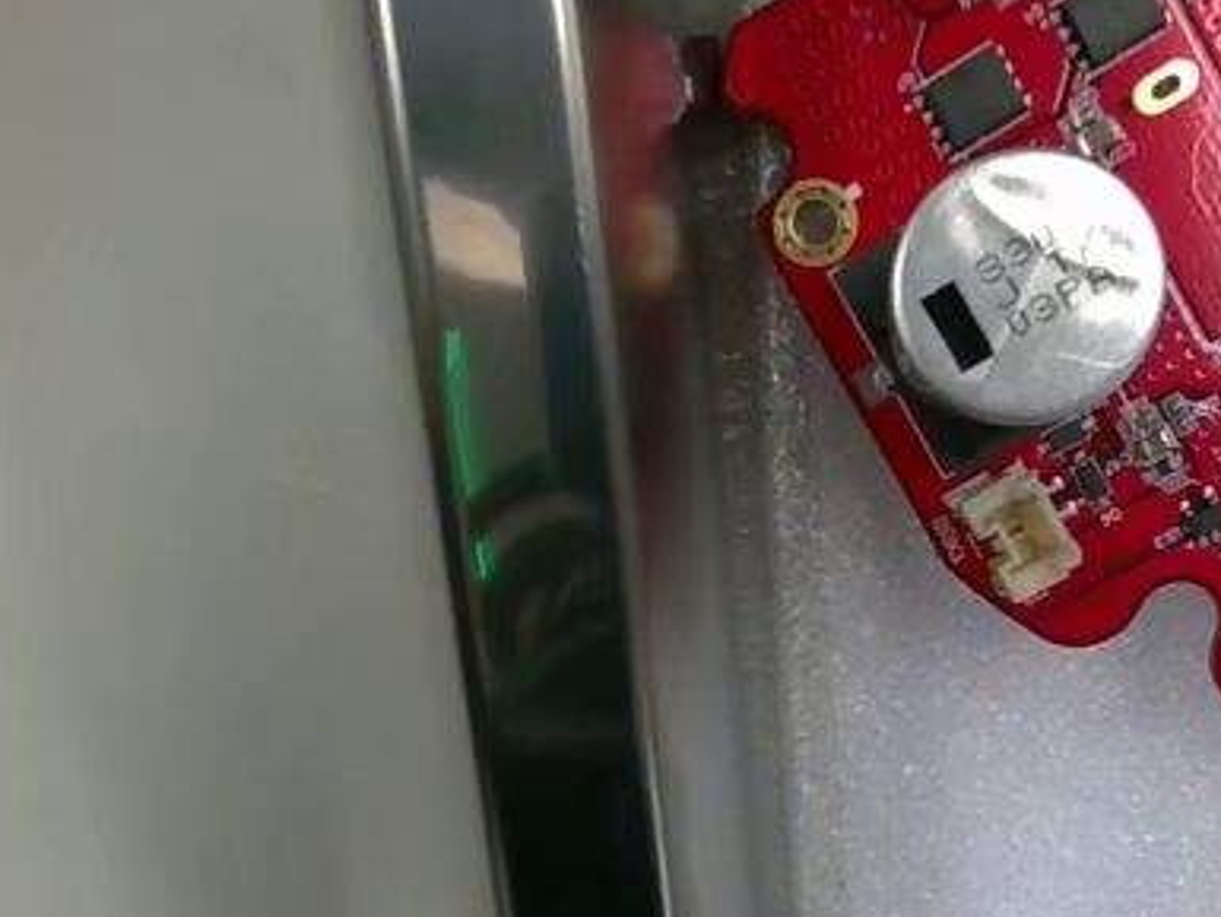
[request] If you counted objects on each side of the photo's vertical midline, which side's count, right or left, would leave out the silver-topped capacitor?
[reply] left
[request] Would the silver-topped capacitor get closer to the centre if the camera's view shifted right?
[reply] yes
